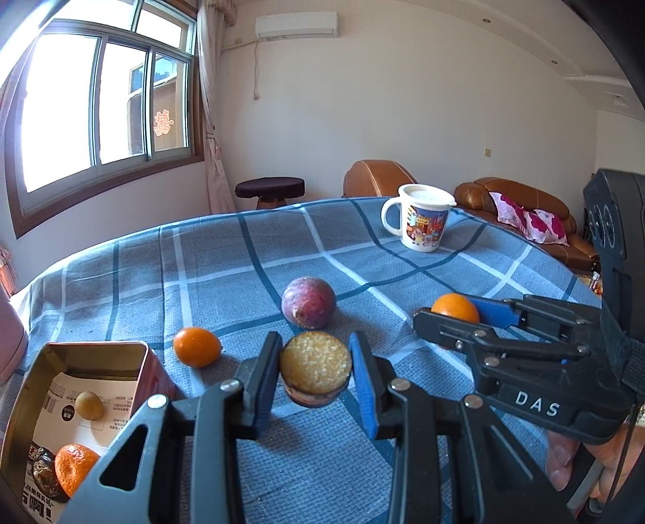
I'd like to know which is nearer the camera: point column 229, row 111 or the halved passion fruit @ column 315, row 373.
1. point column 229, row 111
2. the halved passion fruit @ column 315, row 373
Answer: 2
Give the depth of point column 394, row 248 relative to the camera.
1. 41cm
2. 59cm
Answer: 1
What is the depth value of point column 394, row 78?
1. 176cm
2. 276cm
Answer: 1
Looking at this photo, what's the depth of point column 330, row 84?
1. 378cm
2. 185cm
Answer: 2
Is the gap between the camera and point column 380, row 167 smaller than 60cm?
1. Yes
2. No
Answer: 2
